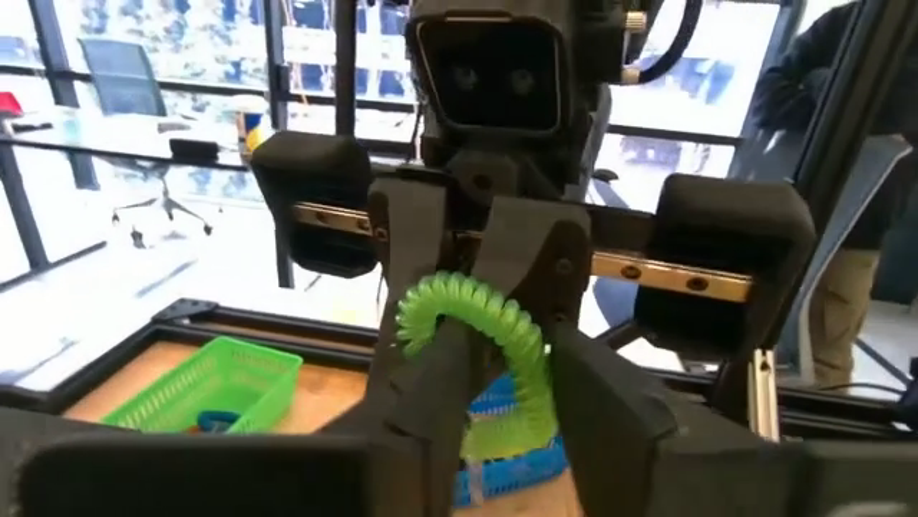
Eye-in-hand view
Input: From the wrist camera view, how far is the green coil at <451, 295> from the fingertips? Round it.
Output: Roughly 2 cm.
